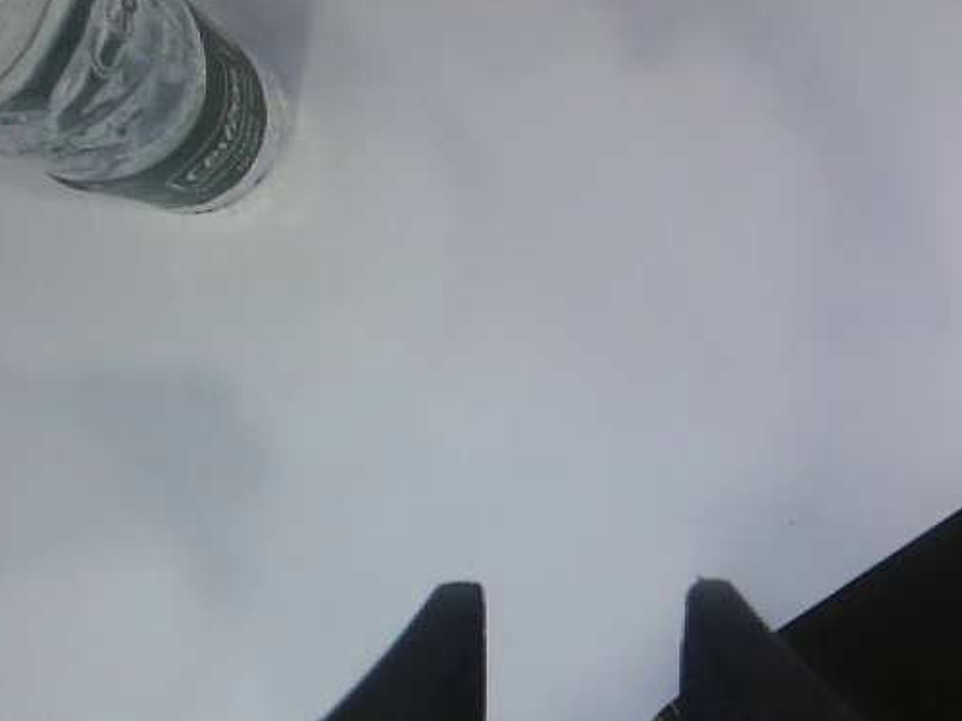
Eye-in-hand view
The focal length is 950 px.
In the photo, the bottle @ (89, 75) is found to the left of the gripper.
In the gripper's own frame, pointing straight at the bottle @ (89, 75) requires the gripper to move up.
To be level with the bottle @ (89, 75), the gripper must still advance 0.122 m.
